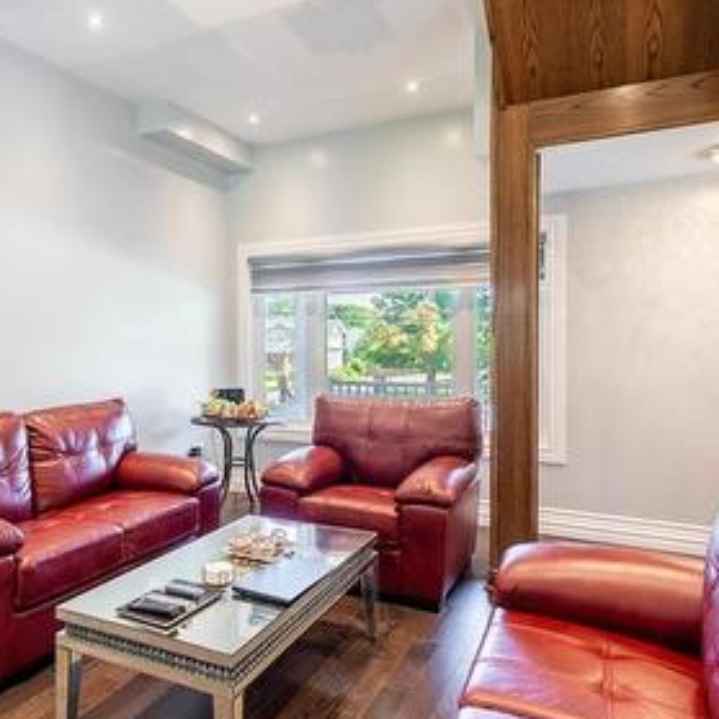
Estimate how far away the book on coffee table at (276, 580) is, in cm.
191.3
